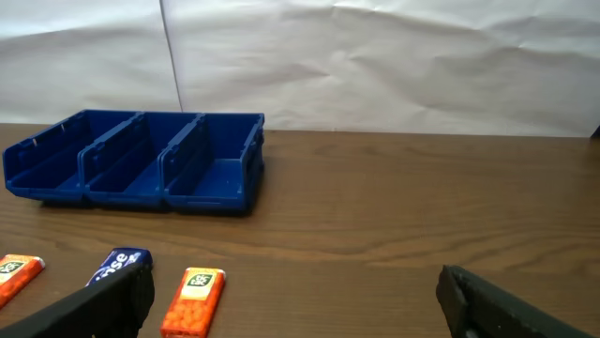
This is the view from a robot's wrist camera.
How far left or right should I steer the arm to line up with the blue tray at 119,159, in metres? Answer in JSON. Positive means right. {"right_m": -0.255}
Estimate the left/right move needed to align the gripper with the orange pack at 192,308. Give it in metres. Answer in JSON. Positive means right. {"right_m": -0.092}
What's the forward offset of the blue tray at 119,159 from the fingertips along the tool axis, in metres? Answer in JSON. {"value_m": 0.260}
